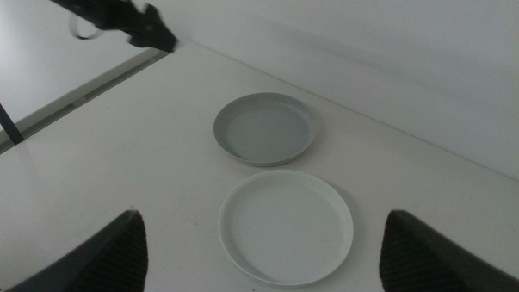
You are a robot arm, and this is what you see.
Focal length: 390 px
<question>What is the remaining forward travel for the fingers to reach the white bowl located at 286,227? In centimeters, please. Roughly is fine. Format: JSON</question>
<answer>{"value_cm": 38}</answer>
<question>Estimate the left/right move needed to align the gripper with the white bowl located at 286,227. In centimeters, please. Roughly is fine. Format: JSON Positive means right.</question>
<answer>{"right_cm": 6}</answer>
